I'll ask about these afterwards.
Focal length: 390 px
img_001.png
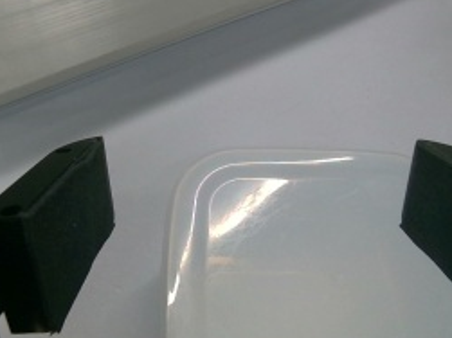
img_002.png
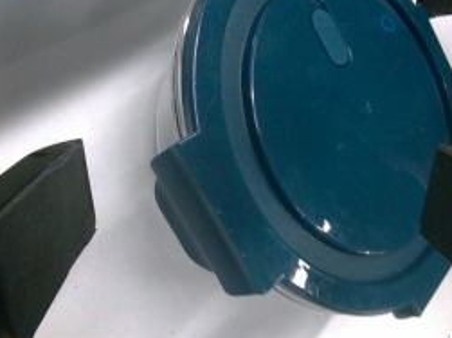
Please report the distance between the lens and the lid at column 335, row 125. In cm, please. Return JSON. {"estimate_cm": 13.6}
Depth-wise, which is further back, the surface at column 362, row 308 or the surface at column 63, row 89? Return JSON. {"estimate": "surface at column 63, row 89"}
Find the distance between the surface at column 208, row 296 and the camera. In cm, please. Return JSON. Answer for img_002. {"estimate_cm": 17.7}
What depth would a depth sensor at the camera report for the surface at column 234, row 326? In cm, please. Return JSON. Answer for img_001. {"estimate_cm": 18.8}
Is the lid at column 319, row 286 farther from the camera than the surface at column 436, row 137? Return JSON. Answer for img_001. {"estimate": false}
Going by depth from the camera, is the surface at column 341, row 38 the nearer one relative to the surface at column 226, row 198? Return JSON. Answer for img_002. {"estimate": false}
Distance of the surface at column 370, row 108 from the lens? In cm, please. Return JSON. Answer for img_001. {"estimate_cm": 27.7}
